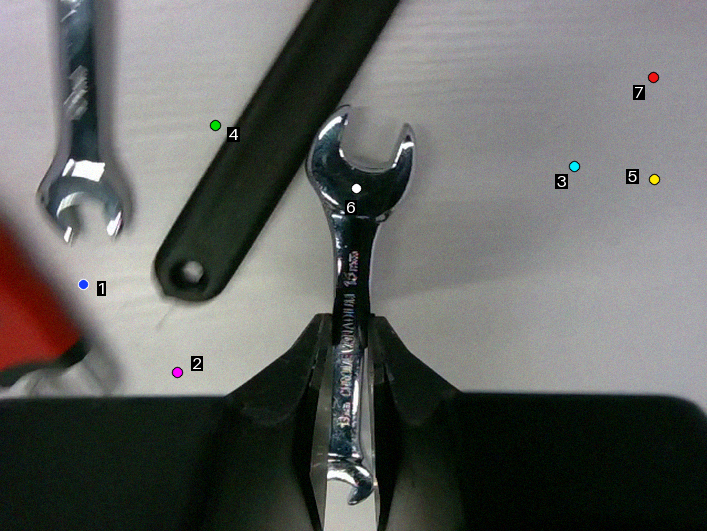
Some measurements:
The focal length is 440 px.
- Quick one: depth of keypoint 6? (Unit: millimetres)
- 125 millimeters.
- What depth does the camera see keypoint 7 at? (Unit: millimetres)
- 130 millimeters.
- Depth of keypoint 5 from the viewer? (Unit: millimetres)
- 146 millimeters.
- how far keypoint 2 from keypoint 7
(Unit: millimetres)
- 189 millimeters.
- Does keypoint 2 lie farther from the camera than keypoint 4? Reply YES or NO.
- YES.
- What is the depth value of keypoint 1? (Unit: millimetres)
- 146 millimeters.
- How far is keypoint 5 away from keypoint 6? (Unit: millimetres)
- 104 millimeters.
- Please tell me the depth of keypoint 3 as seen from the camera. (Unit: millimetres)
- 141 millimeters.
